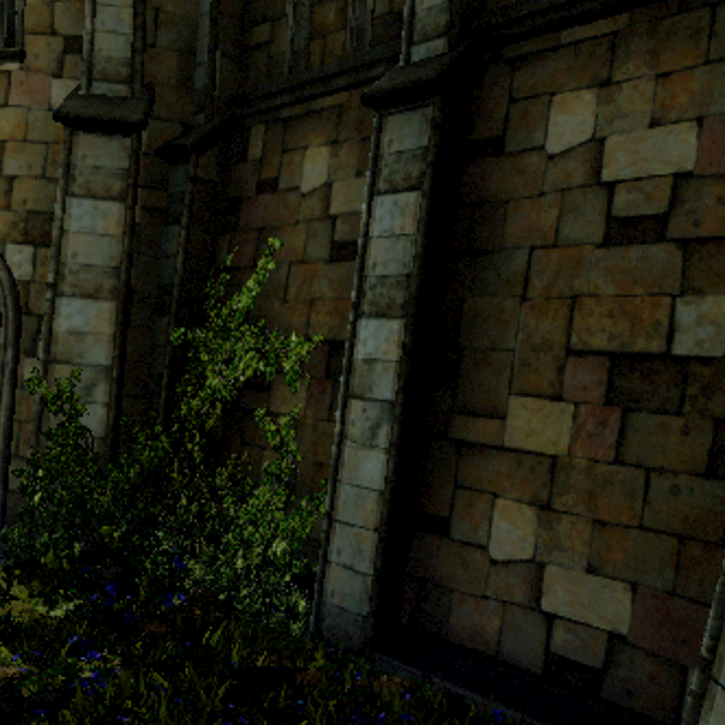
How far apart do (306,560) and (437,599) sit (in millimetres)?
1345

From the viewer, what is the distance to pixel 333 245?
773 cm

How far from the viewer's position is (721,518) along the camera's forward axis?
4.78 metres

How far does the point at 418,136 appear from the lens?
6.43m

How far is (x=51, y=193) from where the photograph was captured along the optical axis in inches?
353

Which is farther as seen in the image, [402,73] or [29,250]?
[29,250]

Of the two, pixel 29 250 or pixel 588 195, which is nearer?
pixel 588 195

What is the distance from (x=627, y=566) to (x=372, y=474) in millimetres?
2253

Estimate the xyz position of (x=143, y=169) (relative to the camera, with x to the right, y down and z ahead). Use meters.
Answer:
(-2.76, -2.38, 9.01)

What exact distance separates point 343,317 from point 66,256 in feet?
11.3

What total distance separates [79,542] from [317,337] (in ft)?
11.6

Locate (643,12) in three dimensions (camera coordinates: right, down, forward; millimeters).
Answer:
(2227, -2749, 5821)

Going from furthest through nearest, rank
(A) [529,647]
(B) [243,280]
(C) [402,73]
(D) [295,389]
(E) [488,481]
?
1. (B) [243,280]
2. (D) [295,389]
3. (C) [402,73]
4. (E) [488,481]
5. (A) [529,647]

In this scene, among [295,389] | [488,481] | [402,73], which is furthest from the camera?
[295,389]

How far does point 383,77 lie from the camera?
22.5 feet

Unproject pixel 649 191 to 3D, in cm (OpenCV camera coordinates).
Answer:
(221, -129, 553)

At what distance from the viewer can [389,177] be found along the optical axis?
259 inches

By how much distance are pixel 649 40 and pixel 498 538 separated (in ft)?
13.7

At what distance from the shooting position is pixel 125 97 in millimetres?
8761

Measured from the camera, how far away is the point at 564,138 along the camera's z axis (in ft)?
20.0

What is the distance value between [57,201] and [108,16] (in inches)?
93.4

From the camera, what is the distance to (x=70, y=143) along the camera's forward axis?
27.7 feet
